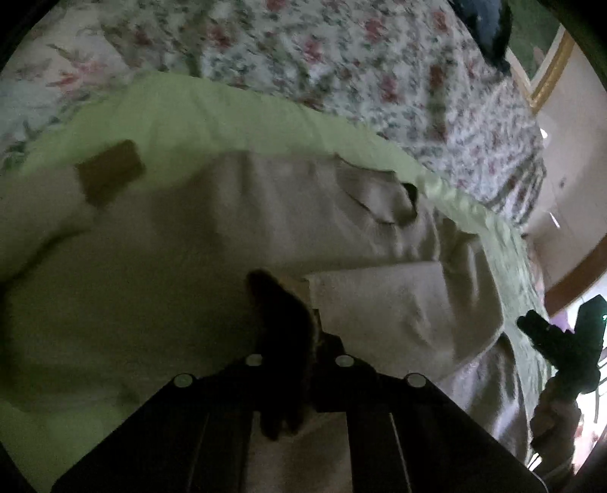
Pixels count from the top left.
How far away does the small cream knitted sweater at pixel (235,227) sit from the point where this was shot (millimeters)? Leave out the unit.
184
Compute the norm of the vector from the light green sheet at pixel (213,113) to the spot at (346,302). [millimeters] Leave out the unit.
259
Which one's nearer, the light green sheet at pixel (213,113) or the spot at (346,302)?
spot at (346,302)
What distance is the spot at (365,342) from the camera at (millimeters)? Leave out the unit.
183
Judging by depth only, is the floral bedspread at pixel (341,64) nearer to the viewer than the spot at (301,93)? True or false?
true
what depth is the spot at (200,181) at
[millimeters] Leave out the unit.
191
